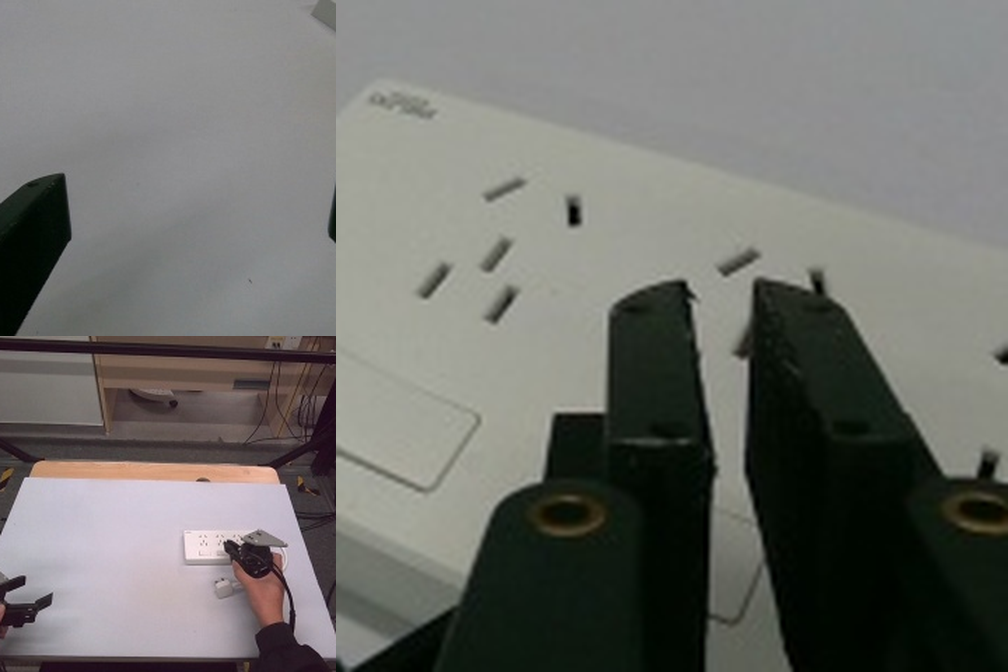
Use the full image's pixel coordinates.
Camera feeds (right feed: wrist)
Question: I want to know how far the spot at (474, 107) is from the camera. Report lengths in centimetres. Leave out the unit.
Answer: 17.9

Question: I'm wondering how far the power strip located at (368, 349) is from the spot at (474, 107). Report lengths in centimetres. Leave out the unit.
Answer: 5.9

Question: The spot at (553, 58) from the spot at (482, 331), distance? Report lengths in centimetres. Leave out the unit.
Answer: 10.9

